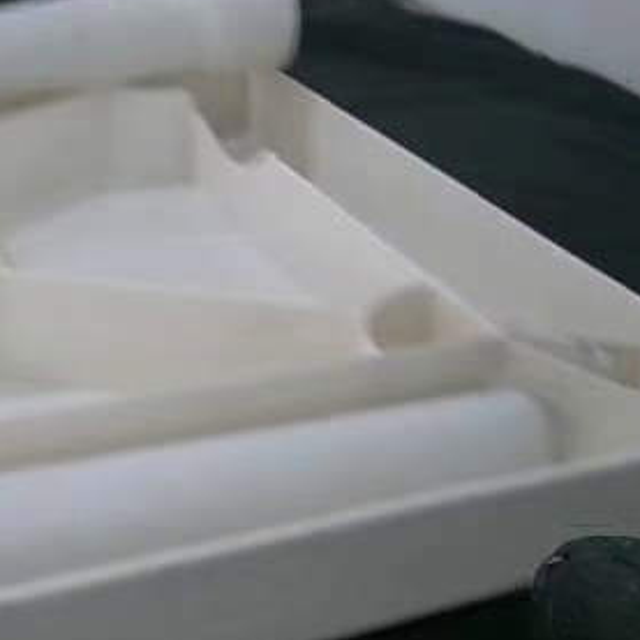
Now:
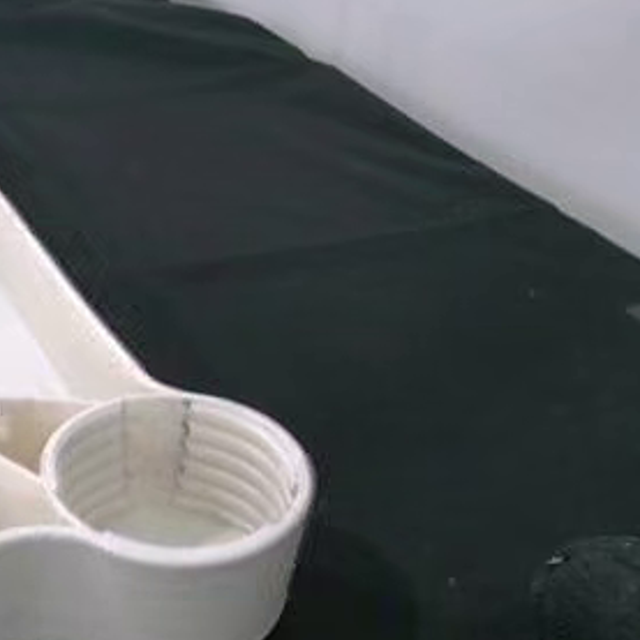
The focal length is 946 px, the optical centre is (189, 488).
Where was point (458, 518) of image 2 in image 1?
out of view
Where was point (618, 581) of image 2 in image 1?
on the gripper
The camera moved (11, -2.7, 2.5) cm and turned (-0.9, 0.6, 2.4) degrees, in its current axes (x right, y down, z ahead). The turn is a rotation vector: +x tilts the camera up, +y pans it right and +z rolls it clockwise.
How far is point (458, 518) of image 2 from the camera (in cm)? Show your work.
In image 1: out of view, so can't triangulate
Depth ≈ 25.8 cm
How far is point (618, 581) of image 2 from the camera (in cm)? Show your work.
In image 1: it moves with the camera, so can't triangulate
Depth ≈ 8.9 cm
